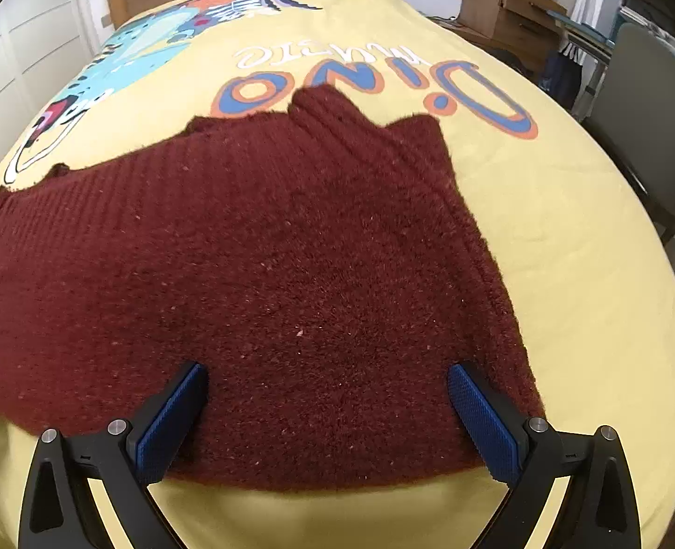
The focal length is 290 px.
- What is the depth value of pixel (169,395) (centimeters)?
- 7.6 centimeters
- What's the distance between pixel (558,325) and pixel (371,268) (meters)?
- 0.121 meters
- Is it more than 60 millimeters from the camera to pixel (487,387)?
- yes
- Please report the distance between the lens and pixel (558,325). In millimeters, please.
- 131 millimeters
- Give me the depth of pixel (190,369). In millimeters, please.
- 90 millimeters
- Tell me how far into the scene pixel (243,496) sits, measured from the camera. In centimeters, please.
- 8.9 centimeters
